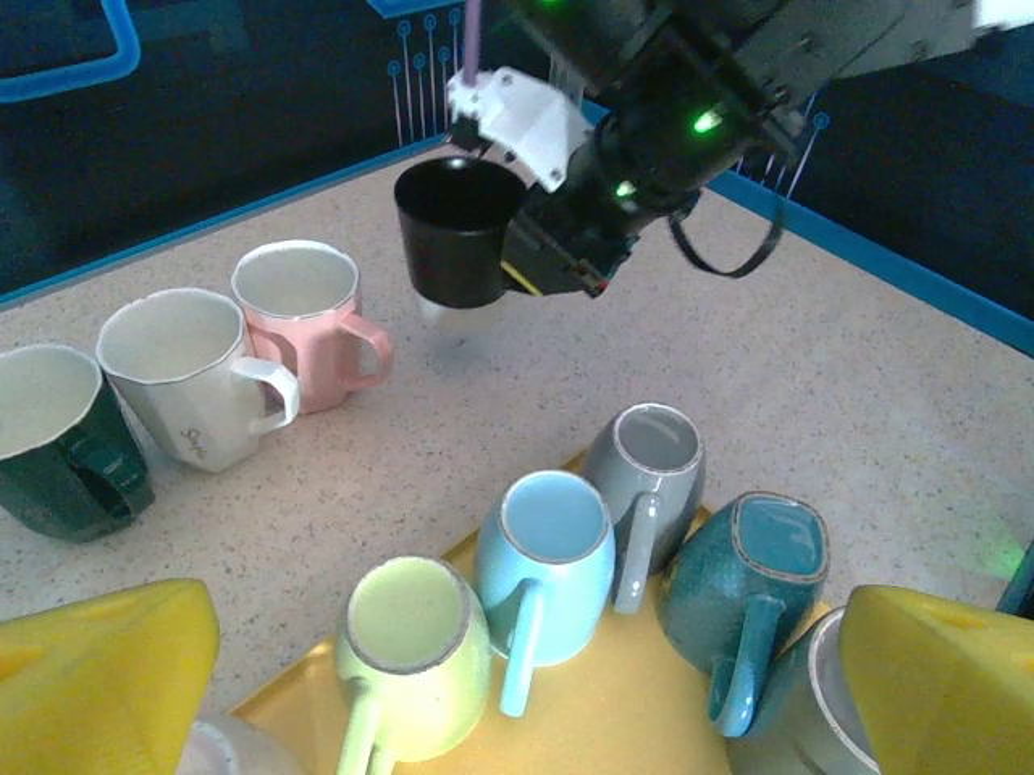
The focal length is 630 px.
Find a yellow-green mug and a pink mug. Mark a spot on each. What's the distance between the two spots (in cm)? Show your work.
Yellow-green mug: pixel (411, 646), depth ≈ 27.1 cm
Pink mug: pixel (296, 286), depth ≈ 44.7 cm
Difference across the image ≈ 21.5 cm
Depth difference = 44.7 - 27.1 = 17.6 cm
Distance = √(difference across the image² + depth difference²) = √(21.5² + 17.6²) = 27.8 cm
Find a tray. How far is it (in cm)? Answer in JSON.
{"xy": [622, 709], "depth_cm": 35.4}
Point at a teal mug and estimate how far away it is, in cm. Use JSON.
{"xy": [745, 580], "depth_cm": 31.0}
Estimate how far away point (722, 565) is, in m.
0.321
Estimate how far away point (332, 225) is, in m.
0.653
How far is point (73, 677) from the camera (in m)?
0.066
